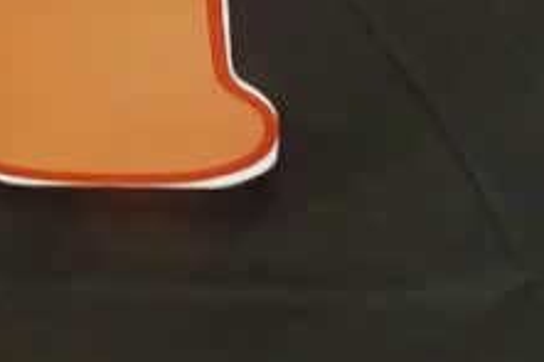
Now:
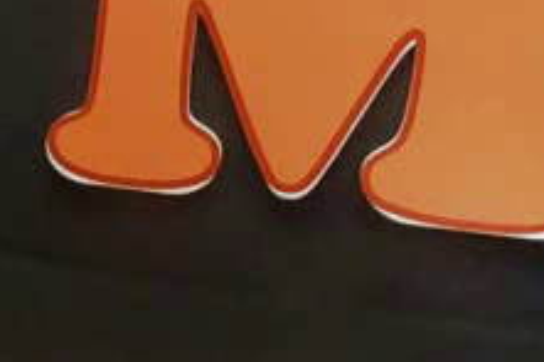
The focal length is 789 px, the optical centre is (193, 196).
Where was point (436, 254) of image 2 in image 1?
[98, 211]
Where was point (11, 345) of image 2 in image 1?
out of view
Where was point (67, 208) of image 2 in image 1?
out of view
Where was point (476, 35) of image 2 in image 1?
out of view
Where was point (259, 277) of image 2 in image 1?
out of view
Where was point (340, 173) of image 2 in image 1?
out of view
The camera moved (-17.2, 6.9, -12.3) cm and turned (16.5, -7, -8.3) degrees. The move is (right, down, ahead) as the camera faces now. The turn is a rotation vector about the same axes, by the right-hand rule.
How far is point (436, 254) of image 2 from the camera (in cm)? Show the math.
In image 1: (98, 211)
Lens distortion: too large to triangulate
Depth ≈ 48.1 cm
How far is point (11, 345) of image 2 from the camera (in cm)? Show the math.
In image 1: out of view, so can't triangulate
Depth ≈ 57.4 cm
